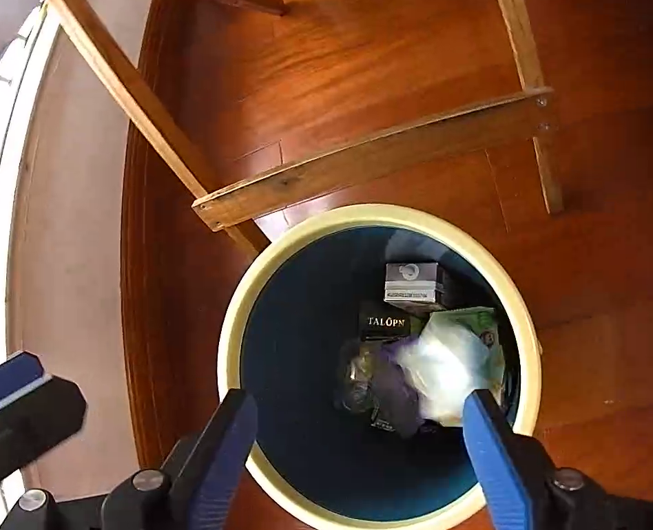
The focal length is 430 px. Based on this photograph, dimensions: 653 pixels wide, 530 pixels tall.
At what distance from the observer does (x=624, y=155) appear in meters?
0.41

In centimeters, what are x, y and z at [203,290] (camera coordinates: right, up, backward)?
(-20.5, -4.0, -68.9)

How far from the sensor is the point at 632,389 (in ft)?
1.23

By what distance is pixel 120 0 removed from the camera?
77.7 cm

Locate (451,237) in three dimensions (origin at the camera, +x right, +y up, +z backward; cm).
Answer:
(7.9, 1.8, -26.2)

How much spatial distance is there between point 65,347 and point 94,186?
0.28 metres

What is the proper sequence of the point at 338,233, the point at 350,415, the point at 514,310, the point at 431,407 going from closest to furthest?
the point at 514,310
the point at 338,233
the point at 431,407
the point at 350,415

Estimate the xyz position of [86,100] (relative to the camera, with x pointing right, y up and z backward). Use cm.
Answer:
(-45.4, 30.9, -66.6)

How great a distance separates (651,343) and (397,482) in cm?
32.5

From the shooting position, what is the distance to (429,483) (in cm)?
32.4

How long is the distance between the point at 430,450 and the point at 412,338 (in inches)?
4.68

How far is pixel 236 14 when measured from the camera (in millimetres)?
764

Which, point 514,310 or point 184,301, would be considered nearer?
point 514,310

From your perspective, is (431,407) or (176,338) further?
(176,338)

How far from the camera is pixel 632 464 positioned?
0.36 m

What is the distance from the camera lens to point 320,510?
10.64 inches

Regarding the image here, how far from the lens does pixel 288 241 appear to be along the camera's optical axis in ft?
1.01

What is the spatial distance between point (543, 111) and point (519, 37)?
71 millimetres

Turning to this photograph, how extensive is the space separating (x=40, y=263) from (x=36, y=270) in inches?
0.52

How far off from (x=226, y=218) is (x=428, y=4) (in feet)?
1.48

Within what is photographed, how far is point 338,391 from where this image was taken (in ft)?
1.33

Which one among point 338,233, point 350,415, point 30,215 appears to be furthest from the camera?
point 30,215
